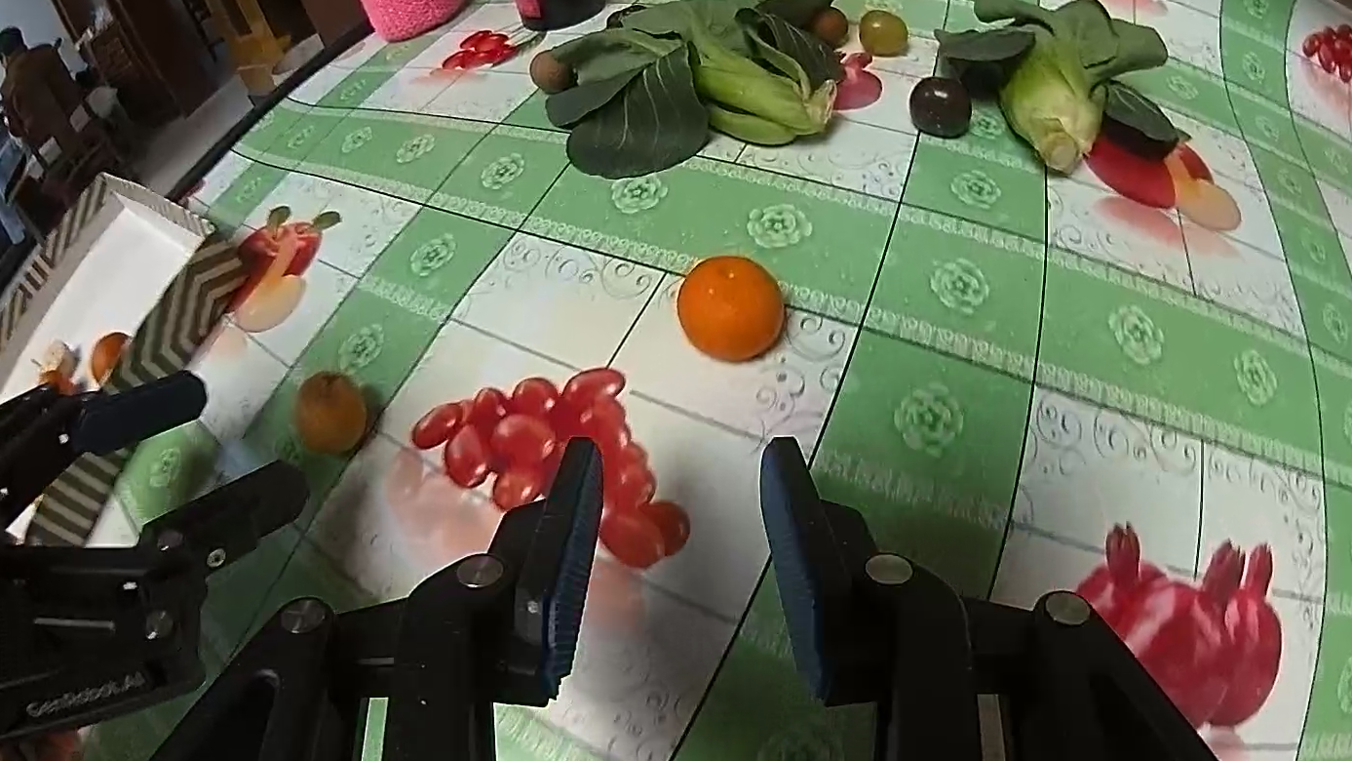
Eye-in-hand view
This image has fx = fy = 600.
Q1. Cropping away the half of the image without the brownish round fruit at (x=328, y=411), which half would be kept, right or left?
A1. left

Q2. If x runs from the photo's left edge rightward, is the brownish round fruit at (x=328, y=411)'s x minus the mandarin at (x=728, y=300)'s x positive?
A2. no

